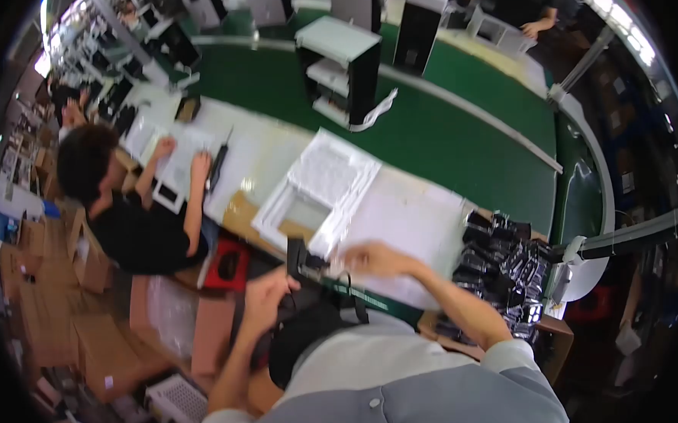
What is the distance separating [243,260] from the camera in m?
1.36

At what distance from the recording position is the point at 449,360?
0.23m

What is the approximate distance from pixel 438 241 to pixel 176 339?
1512mm

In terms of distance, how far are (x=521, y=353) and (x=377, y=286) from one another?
0.49 meters

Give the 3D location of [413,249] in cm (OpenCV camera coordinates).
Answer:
(23.1, 11.9, 70.3)

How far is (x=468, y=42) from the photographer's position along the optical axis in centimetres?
90.6

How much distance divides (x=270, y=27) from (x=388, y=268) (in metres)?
1.48

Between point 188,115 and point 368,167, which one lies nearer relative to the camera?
point 368,167

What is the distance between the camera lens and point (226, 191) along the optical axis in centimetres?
79.2

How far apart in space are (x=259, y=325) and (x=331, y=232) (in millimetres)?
325

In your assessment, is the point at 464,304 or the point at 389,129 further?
the point at 389,129

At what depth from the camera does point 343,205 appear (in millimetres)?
646

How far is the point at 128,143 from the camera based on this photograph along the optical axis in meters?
0.92

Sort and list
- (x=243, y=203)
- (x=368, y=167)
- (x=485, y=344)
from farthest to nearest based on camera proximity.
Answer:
(x=243, y=203) > (x=368, y=167) > (x=485, y=344)

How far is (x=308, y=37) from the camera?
19.61 inches

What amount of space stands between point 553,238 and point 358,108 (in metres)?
0.97

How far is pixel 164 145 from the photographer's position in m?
0.84

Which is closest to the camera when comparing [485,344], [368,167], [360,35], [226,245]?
[485,344]

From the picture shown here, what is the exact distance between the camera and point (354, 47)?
47.6cm

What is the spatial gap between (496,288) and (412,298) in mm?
281

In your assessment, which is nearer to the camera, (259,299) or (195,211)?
(259,299)

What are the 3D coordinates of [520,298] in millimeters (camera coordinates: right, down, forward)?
(611, 294, 576)

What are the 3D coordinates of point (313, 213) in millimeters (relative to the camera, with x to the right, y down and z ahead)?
(-82, 6, 745)
